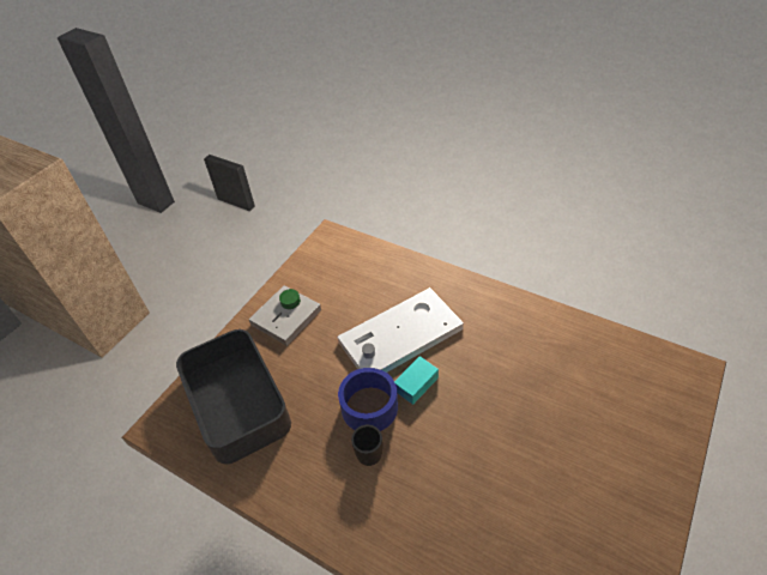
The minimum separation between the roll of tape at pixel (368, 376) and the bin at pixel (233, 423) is 3.2 inches.
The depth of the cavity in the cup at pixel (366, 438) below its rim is 1.8 inches.
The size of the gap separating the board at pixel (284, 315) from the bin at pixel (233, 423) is 1.5 inches.
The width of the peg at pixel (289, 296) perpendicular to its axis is 1.5 inches.
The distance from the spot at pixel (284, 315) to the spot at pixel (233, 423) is 8.6 inches.
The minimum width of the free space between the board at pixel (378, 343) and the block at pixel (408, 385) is 0.8 inches.
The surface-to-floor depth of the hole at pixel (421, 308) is 0.3 inches.
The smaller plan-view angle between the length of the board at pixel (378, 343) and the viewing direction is 61°.
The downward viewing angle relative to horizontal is 48°.
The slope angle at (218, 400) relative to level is 0°.
